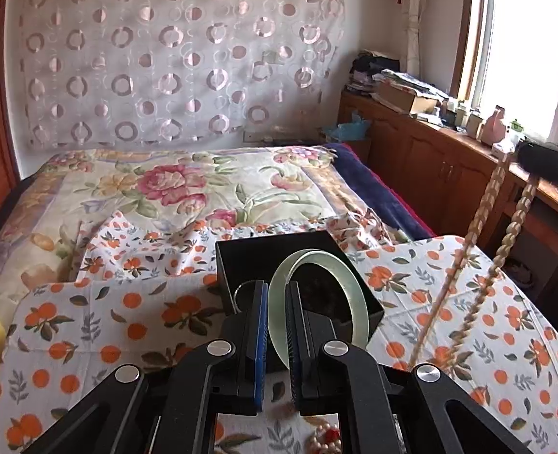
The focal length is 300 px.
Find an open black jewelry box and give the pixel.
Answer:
[229,255]

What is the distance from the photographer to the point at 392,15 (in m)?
1.80

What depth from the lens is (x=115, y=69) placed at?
1.50 meters

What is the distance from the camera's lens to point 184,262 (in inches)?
27.61

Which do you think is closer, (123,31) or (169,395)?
(169,395)

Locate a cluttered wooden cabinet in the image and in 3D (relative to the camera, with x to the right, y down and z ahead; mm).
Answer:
[423,138], at (822, -494, 1500)

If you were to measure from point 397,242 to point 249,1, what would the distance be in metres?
1.75

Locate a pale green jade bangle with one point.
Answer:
[316,259]

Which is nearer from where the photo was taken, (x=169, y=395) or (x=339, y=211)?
(x=169, y=395)

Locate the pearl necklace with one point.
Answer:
(505,246)

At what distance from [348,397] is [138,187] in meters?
1.10

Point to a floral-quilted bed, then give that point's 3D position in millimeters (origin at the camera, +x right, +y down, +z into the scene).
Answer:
(161,187), at (-429, -143, 1027)

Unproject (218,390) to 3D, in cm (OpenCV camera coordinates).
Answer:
(-1.6, 4.4, 7.0)

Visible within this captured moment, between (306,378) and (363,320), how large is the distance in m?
0.09

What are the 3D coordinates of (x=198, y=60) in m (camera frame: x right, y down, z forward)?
(-0.528, -1.078, 1.676)

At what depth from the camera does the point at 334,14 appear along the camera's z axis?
173.6 cm

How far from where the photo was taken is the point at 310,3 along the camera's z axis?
163.9 centimetres

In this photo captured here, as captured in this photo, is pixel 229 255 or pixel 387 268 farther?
pixel 387 268

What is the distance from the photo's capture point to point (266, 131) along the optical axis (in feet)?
6.96

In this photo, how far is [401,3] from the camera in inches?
62.24

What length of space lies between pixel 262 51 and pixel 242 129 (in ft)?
1.93

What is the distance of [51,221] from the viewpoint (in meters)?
0.70
